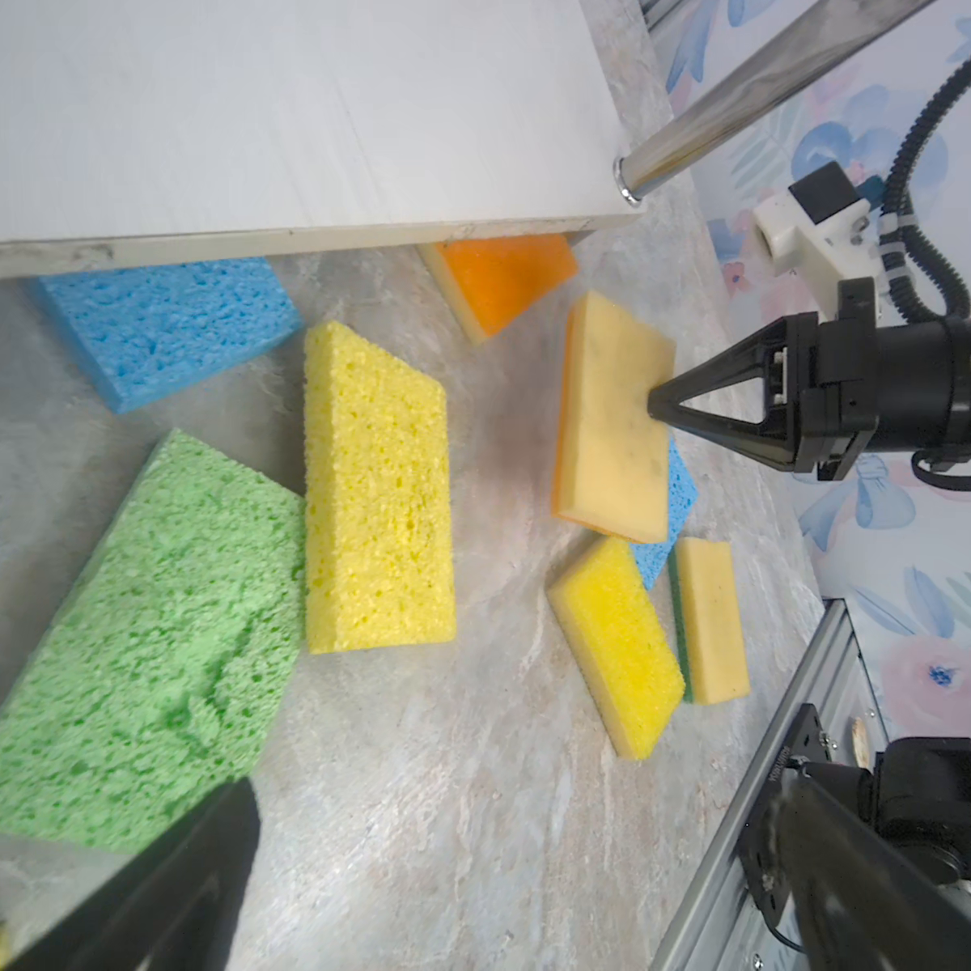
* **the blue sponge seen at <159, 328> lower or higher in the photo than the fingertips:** higher
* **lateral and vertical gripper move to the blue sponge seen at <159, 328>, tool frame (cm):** left 12.3 and up 5.2
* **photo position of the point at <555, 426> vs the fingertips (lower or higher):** higher
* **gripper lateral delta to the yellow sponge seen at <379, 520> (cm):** left 5.3
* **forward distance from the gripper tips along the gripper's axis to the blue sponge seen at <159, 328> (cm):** 13.7
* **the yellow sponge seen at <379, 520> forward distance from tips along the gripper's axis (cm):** 13.4
